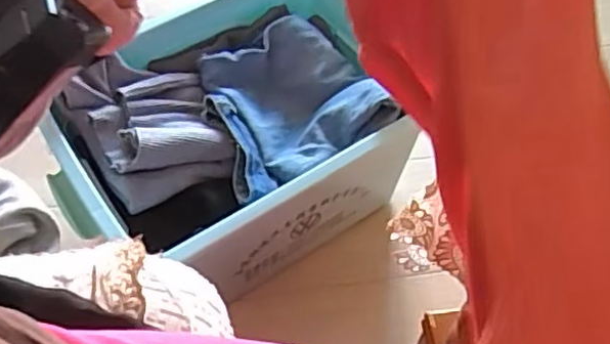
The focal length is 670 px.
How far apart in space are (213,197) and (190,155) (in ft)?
0.187

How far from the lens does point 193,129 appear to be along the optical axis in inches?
32.34

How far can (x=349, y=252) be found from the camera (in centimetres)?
99.8

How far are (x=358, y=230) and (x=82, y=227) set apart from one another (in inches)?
16.63

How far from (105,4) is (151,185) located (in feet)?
1.728

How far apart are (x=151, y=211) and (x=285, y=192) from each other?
165 mm

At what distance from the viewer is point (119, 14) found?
11.38 inches

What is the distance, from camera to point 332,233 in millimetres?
987

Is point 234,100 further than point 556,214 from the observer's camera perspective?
Yes

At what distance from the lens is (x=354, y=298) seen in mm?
990

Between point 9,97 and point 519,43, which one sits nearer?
point 519,43

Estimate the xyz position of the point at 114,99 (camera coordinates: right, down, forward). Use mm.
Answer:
(-237, -90, 830)

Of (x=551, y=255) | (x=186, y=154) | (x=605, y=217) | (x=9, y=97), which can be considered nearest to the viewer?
(x=605, y=217)

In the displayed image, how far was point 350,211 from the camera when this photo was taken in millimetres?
960

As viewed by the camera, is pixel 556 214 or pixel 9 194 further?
pixel 9 194

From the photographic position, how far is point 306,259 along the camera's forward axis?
100.2 cm

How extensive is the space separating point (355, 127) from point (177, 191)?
22.8 centimetres

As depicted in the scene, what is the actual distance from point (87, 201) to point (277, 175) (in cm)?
22.3

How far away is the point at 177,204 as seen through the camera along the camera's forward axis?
791mm

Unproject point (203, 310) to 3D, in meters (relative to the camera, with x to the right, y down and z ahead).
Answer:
(-0.089, 0.122, 0.591)

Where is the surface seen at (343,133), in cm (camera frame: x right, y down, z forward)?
(4.7, -4.7, 82.4)

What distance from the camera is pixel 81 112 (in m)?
0.801

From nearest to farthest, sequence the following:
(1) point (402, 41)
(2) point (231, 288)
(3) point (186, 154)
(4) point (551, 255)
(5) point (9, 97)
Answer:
1. (4) point (551, 255)
2. (5) point (9, 97)
3. (1) point (402, 41)
4. (3) point (186, 154)
5. (2) point (231, 288)
